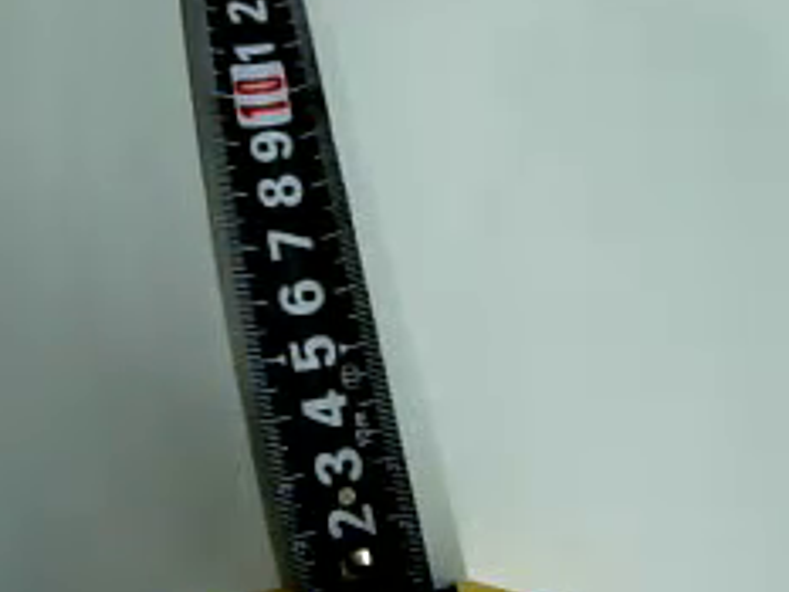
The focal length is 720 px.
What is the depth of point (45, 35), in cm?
15.0
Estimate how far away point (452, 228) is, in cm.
14.1
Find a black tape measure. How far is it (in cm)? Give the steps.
Location: (289, 258)
Endpoints: (212, 203), (341, 174)
Apparent span = √((341 - 212)² + (203 - 174)²) = 132 px
Actual span ≈ 2.3 cm
Depth = focal length × actual span / apparent span = 720 × 2.3 / 132 = 12.5 cm
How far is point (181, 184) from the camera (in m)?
0.142
